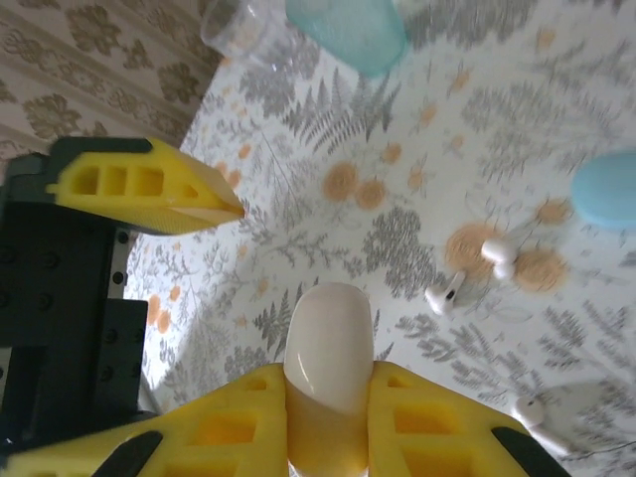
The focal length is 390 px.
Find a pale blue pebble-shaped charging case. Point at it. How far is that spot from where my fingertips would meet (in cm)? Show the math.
Where the fingertips would meet: at (325, 386), depth: about 9.3 cm
Pale blue pebble-shaped charging case: at (603, 184), depth: about 20.6 cm
Forward = object depth - fingertip depth = 20.6 - 9.3 = 11.3 cm
Right of the fingertips: about 15.1 cm
Down from the fingertips: about -6.4 cm
Distance = sqrt(forward^2 + right^2 + down^2) = sqrt(11.3^2 + 15.1^2 + (-6.4)^2) = 19.9 cm
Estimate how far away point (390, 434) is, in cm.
6.2
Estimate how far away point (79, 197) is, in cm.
13.1
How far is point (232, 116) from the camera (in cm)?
53.7
